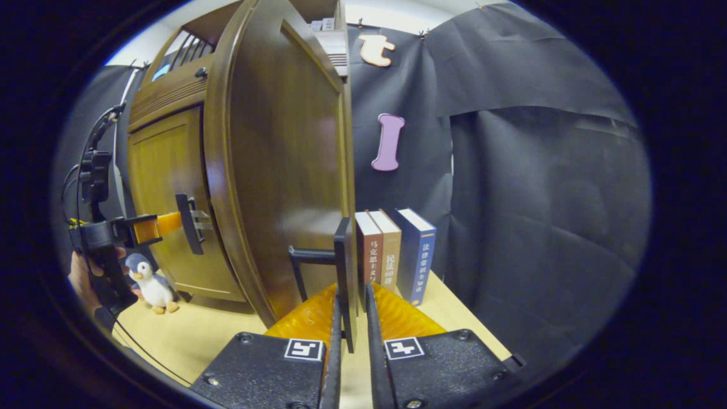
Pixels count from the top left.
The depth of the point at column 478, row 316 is 27 inches.
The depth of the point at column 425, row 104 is 36 inches.
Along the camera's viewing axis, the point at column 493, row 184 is 25 inches out.
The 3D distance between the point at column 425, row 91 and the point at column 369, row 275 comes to 41 inches.
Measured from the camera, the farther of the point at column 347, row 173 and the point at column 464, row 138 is the point at column 464, row 138.
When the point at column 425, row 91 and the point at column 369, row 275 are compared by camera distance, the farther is the point at column 425, row 91.
